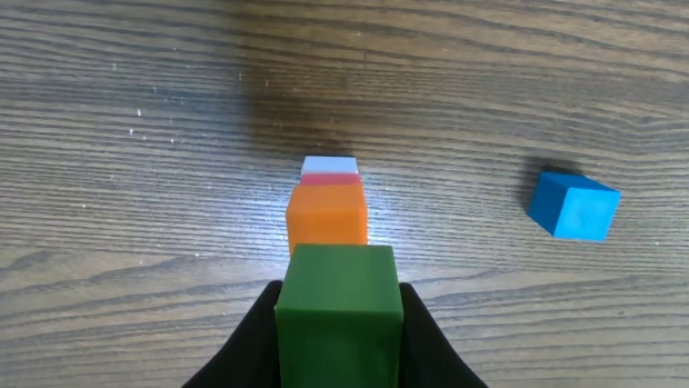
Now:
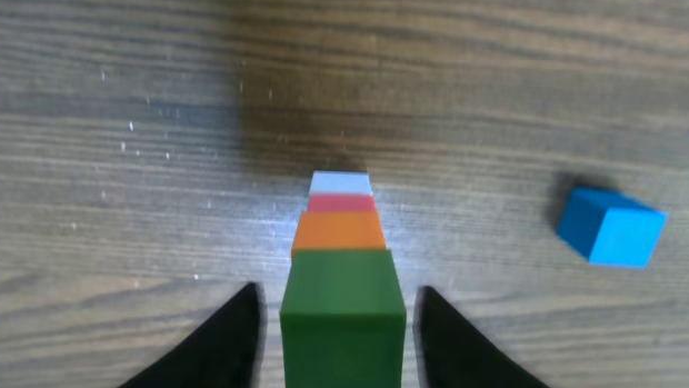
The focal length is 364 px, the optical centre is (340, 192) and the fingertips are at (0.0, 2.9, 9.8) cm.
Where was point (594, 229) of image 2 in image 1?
[558, 208]
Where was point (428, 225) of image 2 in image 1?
[410, 205]
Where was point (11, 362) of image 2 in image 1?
[21, 337]
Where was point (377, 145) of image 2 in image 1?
[363, 131]
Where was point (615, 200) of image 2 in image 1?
[578, 182]
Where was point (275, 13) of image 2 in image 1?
[271, 10]
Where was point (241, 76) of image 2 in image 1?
[240, 67]
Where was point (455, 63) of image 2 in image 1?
[432, 56]
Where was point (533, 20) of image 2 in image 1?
[502, 18]
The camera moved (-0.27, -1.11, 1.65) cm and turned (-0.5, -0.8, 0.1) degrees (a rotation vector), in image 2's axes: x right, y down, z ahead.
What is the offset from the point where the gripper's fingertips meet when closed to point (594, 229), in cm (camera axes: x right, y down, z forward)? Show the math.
Same point in image 1: (558, 208)
Lens distortion: small
Corrected for the turn = (558, 208) rotated by (0.5, 0.8, -0.1) degrees = (565, 205)
Disparity in x = 565 - 594 = -29 px
Pixels from centre = 565 - 340 = 225 px
Depth = (focal length * move right - pixels from centre * move ahead) / disparity = (364 * (-0.27) - 225 * 1.65) / (-29) = (-98.28 - 371.25) / (-29) = -469.53 / (-29) = 16.2 cm
Right of the camera = (x - centre x) * depth / focal length = (594 - 340) * 16.2 / 364 = 11.3 cm
Down from the camera = (y - centre y) * depth / focal length = (229 - 192) * 16.2 / 364 = 1.6 cm
Offset = (right, down, depth) - fingertips = (11.3, 1.6, 16.2) - (0.0, 2.9, 9.8) = (11.3, -1.3, 6.4) cm
Between the fingers? no
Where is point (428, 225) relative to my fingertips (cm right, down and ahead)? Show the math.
Same point in image 1: (410, 205)
Lens distortion: small
Corrected for the turn = (410, 205) rotated by (0.5, 0.8, -0.1) degrees = (415, 202)
Disparity in y = 202 - 225 = -23 px
Pixels from centre = 202 - 192 = 10 px
Depth = (focal length * move down - pixels from centre * move ahead) / disparity = (364 * (-1.11) - 10 * 1.65) / (-23) = (-404.04 - 16.5) / (-23) = -420.54 / (-23) = 18.3 cm
Right of the camera = (x - centre x) * depth / focal length = (428 - 340) * 18.3 / 364 = 4.4 cm
Down from the camera = (y - centre y) * depth / focal length = (225 - 192) * 18.3 / 364 = 1.7 cm
Offset = (right, down, depth) - fingertips = (4.4, 1.7, 18.3) - (0.0, 2.9, 9.8) = (4.4, -1.2, 8.5) cm
Between the fingers? no
